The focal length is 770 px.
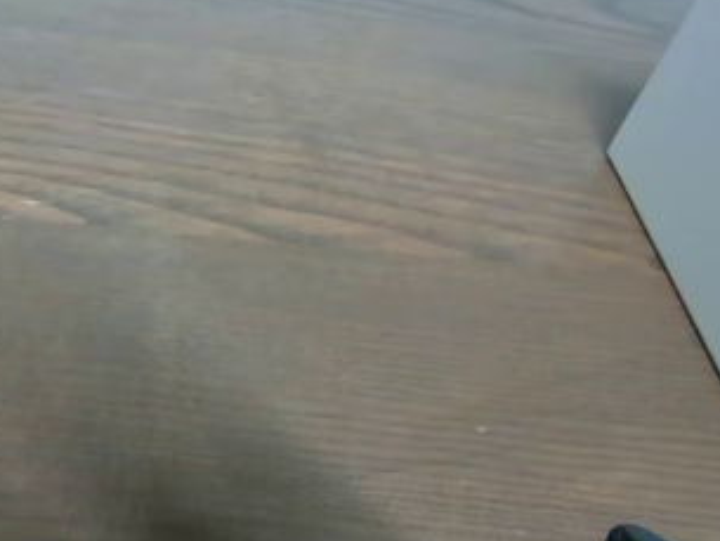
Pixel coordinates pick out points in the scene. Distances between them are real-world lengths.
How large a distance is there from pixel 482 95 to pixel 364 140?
0.273ft

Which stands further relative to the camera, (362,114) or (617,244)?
(362,114)

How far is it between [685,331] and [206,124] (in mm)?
222

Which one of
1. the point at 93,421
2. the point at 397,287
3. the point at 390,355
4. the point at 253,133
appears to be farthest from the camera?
the point at 253,133

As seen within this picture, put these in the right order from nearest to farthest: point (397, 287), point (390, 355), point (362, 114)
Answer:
point (390, 355) → point (397, 287) → point (362, 114)

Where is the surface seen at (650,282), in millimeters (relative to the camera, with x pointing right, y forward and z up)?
(119, 348, -5)

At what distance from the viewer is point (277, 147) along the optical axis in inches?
14.02

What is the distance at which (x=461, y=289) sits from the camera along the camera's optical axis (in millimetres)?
318

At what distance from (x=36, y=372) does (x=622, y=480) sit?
0.200 meters

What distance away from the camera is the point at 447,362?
0.291m

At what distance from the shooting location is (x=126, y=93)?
0.360 m

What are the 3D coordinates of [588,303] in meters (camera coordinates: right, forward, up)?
(0.090, 0.330, -0.014)

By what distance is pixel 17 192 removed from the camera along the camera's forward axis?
29.9 cm

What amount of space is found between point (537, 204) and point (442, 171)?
4.4 cm

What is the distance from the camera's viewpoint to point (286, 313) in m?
0.288

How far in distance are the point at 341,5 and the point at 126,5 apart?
126 millimetres

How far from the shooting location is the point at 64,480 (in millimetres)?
220

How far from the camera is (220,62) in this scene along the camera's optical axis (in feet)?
1.295

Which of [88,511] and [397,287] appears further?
[397,287]

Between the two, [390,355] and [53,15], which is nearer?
[390,355]

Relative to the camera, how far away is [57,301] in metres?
0.266

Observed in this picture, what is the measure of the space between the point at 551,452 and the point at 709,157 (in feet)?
0.461

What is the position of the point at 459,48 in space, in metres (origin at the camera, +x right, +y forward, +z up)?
(0.053, 0.455, 0.125)
